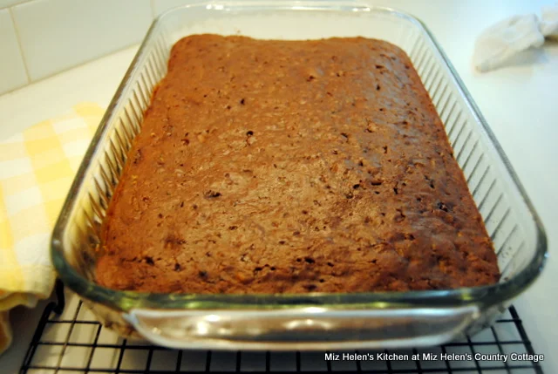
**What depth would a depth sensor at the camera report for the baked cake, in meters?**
From the viewpoint of this photo, the baked cake is 0.373 m away.

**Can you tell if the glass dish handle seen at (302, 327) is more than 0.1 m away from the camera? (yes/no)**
yes

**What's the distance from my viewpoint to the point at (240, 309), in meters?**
The distance from the camera to the point at (240, 309) is 0.296 m.

